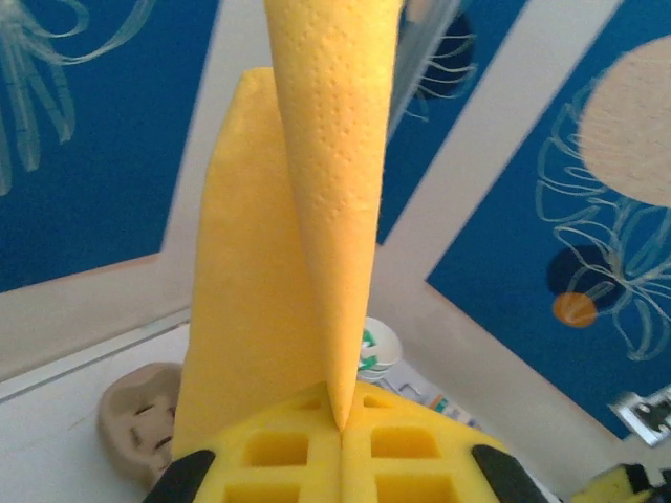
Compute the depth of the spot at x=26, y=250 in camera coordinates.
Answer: ~16.6in
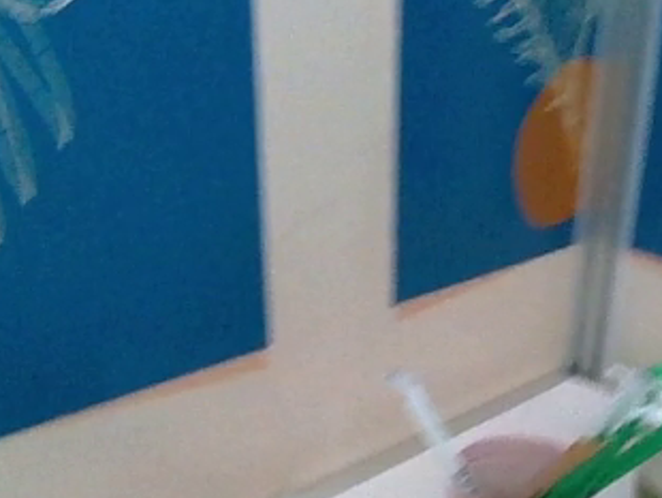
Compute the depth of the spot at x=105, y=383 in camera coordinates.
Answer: ~22.7in
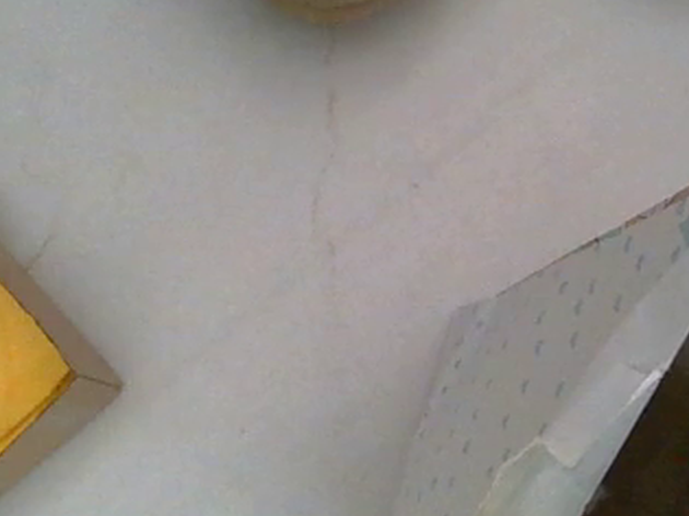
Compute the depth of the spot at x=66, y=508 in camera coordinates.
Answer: ~12.9in
